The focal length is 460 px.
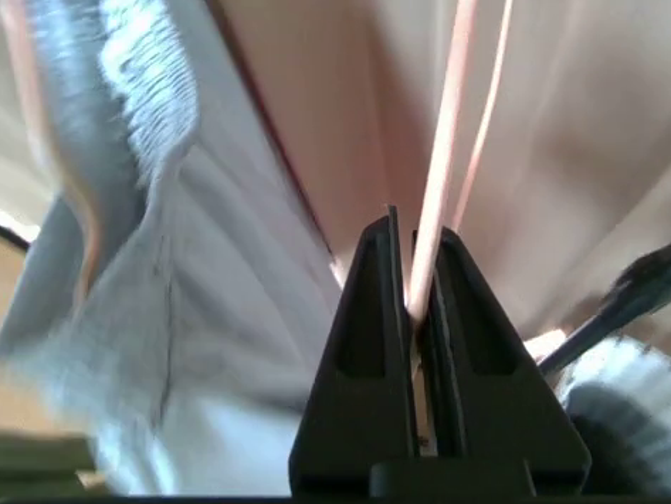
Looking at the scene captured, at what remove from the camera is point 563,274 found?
0.63m

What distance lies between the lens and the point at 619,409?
25.56 inches

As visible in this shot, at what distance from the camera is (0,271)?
4.386ft

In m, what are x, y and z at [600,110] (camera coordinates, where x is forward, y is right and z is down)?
(0.379, 0.232, -0.124)

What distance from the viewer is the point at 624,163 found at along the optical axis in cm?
42.3

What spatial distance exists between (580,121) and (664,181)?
116 mm

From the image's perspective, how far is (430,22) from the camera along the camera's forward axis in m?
0.35

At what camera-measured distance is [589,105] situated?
381 mm

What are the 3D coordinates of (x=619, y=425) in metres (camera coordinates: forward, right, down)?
(0.659, 0.435, 0.266)

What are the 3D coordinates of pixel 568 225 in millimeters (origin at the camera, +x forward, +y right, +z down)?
(539, 287, -33)

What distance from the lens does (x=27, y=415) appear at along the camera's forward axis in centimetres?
118.0

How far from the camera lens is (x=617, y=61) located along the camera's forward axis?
0.33 m

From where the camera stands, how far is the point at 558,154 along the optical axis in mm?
448

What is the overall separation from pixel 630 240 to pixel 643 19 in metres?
0.30
